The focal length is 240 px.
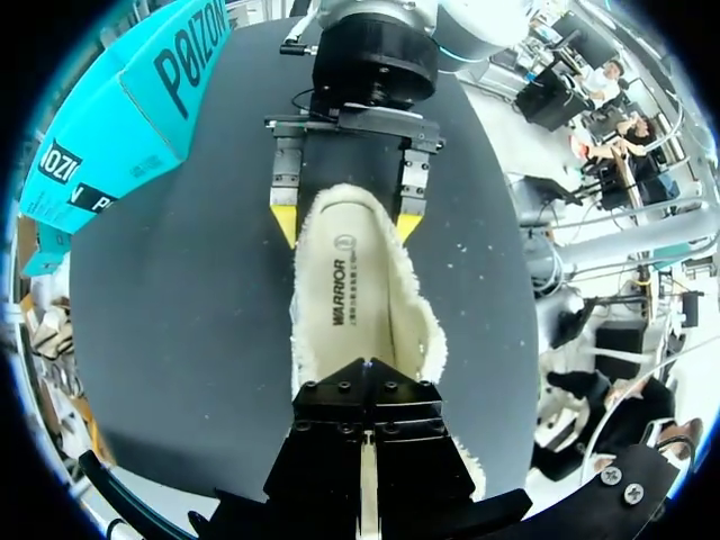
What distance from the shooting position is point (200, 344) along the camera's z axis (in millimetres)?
178

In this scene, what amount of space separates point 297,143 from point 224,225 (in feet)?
0.35

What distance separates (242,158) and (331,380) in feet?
0.77

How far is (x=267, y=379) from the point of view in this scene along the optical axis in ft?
0.62

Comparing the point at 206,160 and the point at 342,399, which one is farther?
the point at 206,160

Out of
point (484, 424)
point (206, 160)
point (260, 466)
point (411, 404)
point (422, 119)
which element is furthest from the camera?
point (484, 424)

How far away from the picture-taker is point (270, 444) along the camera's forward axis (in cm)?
17.9

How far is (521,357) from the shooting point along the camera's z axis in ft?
0.81

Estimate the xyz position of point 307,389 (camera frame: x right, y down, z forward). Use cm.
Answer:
(-2.2, 4.1, 7.8)

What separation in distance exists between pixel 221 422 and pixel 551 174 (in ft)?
7.38

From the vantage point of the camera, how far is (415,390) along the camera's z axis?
78 mm

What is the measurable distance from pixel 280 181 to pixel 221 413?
0.22 metres

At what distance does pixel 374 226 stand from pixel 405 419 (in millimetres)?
146

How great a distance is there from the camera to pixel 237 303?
0.19 metres

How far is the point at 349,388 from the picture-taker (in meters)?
0.08

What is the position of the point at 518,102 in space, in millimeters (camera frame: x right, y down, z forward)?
(1238, -1431, 1257)

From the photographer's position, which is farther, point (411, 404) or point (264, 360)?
point (264, 360)

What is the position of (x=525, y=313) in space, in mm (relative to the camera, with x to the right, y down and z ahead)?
(204, 47, 255)

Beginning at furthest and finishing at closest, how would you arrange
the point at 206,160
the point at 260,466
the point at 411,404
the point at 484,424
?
the point at 484,424
the point at 206,160
the point at 260,466
the point at 411,404

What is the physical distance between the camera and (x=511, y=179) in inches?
32.20

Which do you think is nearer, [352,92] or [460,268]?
[352,92]

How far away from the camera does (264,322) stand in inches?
7.68

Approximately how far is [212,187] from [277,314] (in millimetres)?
149
